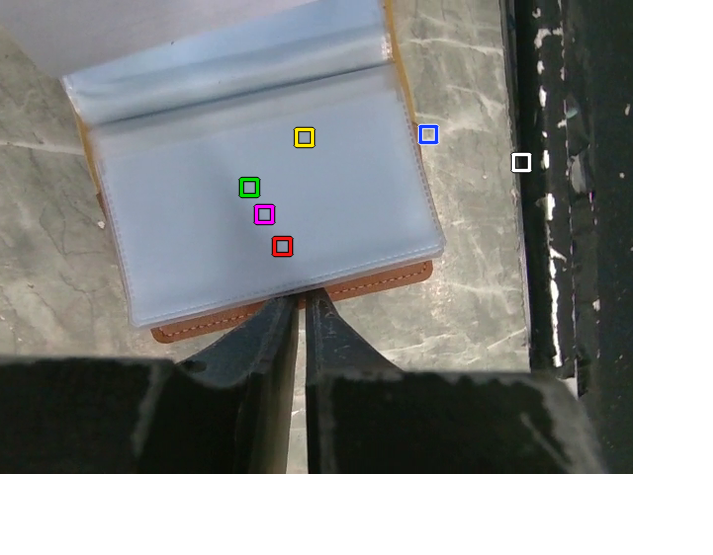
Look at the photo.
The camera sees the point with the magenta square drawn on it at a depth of 0.13m.
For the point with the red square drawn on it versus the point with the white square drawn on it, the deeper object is the point with the white square drawn on it.
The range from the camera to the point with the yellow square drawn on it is 0.13m.
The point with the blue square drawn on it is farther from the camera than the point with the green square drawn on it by 0.02m.
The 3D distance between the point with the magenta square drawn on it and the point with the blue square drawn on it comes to 0.07m.
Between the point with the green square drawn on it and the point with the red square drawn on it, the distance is 0.02m.
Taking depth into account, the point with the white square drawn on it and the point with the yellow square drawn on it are 0.08m apart.
